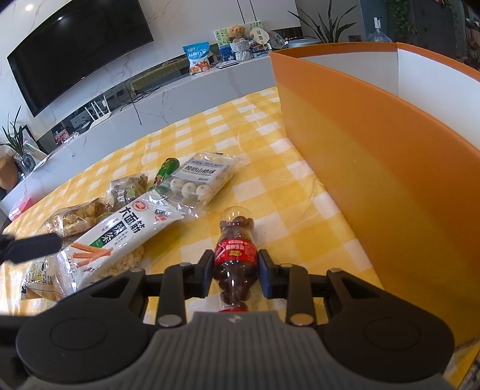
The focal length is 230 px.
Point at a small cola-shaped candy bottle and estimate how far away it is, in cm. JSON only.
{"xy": [235, 270], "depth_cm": 11.3}
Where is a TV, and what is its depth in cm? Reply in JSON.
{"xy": [72, 54], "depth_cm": 101.7}
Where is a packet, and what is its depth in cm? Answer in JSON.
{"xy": [69, 221], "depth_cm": 19.0}
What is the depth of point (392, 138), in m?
0.081
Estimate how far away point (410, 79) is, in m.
0.212
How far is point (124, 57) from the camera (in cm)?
125.7
